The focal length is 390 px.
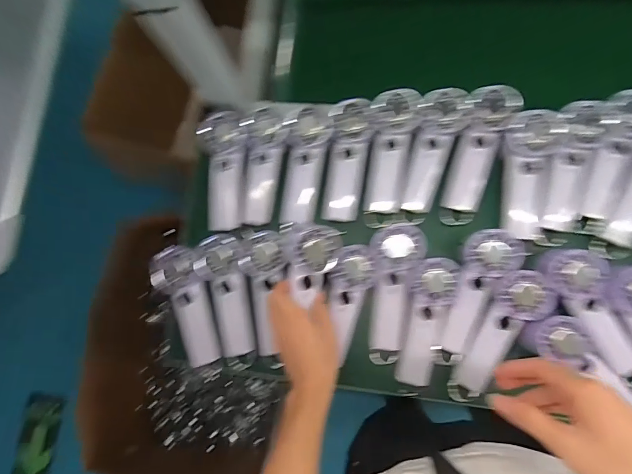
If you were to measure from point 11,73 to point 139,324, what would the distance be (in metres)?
0.833

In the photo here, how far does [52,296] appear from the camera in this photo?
56.47 inches

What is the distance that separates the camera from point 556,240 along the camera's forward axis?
1.864ft

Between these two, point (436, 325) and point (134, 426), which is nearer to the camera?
point (436, 325)

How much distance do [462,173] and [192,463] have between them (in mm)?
1053

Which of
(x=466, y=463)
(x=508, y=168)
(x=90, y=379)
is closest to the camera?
(x=466, y=463)

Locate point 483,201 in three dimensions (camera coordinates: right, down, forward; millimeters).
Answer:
(248, -53, 590)

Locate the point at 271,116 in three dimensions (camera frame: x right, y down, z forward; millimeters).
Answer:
(-66, -179, 583)

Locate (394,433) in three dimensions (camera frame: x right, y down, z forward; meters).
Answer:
(0.141, 0.353, 0.711)

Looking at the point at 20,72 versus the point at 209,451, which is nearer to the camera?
the point at 20,72

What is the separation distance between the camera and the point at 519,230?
1.863 feet

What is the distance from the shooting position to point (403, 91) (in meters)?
0.565

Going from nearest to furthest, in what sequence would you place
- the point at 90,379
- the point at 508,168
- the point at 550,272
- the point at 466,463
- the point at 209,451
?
the point at 466,463
the point at 550,272
the point at 508,168
the point at 90,379
the point at 209,451

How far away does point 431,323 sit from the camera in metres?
0.540

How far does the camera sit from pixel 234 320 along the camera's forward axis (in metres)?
0.587

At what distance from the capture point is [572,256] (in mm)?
505

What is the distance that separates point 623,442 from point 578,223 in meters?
0.361

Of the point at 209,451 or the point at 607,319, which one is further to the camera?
the point at 209,451

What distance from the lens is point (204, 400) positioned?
1.108 metres

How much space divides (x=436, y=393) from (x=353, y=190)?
309mm

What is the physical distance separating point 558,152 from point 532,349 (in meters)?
0.267

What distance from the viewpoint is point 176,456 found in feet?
3.588

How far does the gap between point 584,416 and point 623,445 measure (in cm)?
2.7
